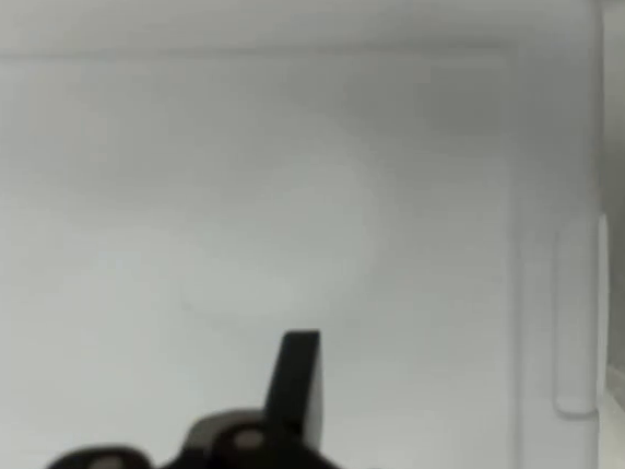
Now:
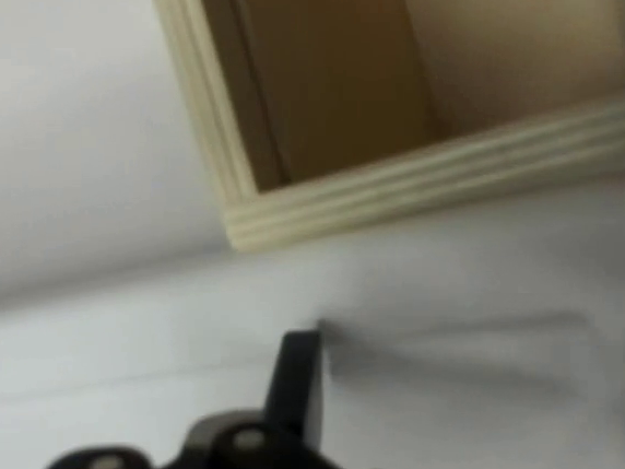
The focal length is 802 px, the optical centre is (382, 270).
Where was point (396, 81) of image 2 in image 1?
out of view
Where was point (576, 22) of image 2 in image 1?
out of view
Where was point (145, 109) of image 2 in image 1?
out of view
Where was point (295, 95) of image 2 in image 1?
out of view
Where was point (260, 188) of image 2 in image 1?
out of view
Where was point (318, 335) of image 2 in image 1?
on the gripper
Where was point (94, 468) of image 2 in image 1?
on the gripper
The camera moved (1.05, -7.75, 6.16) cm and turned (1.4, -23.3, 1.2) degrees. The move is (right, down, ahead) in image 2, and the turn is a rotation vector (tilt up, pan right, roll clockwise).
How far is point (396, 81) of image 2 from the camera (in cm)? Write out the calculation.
In image 1: out of view, so can't triangulate
Estimated depth ≈ 23.0 cm
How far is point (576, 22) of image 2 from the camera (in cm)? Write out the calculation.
In image 1: out of view, so can't triangulate
Estimated depth ≈ 24.2 cm
